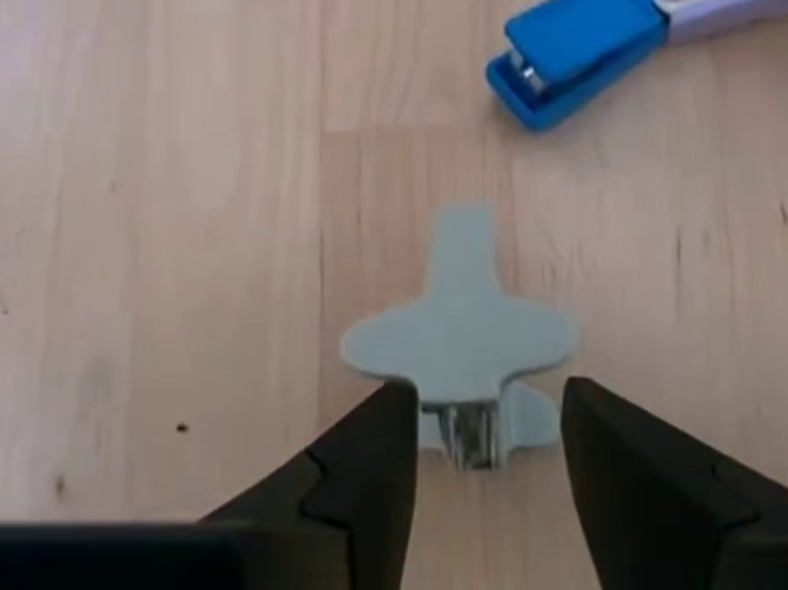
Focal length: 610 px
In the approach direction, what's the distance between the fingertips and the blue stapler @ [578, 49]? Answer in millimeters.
36
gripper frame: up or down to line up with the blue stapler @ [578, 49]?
up
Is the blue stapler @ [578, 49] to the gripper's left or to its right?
right
